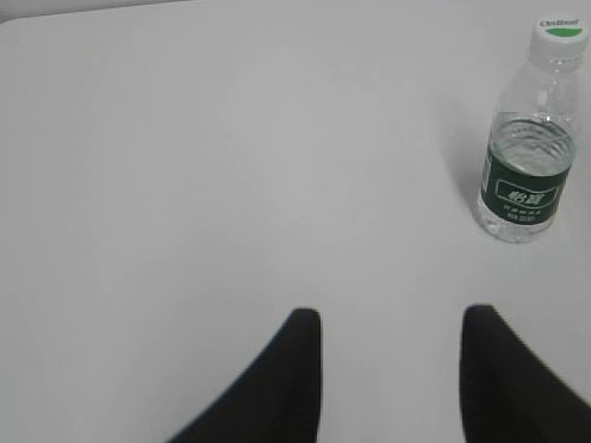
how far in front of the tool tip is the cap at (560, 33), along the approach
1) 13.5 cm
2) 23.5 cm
2)
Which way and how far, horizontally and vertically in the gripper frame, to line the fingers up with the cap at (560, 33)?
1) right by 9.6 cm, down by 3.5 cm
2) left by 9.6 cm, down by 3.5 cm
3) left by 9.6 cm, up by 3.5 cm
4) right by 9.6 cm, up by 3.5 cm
4)
